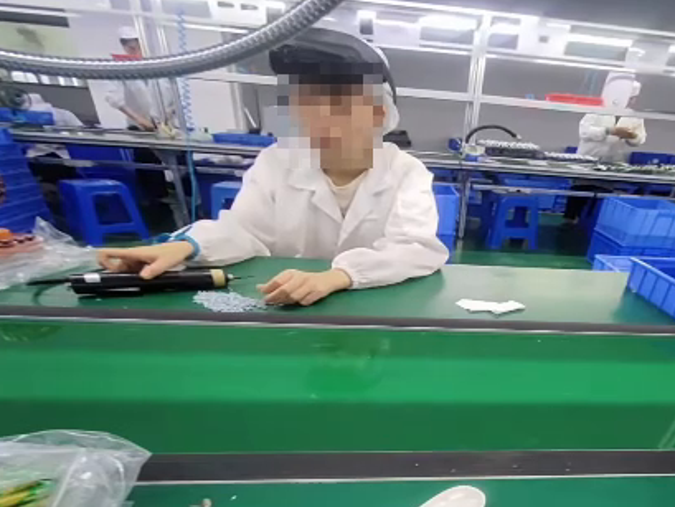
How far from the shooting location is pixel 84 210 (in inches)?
133.51

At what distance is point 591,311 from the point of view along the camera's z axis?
0.91 metres

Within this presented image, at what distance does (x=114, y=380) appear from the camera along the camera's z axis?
922 mm

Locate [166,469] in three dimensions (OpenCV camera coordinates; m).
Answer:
(-0.137, 0.224, 0.400)

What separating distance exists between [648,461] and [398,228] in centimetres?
72.1

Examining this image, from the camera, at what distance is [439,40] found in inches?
153.38

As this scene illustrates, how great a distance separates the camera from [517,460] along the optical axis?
14.45 inches

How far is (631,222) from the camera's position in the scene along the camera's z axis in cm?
282.5

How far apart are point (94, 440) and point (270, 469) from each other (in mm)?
122

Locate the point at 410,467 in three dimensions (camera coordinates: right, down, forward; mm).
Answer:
(52, 221, 366)

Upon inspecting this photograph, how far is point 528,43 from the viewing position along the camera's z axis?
127.11 inches

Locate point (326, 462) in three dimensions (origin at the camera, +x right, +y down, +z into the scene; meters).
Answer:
(-0.014, 0.219, 0.386)

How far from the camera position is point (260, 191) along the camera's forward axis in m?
1.11

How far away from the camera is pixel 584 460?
361mm
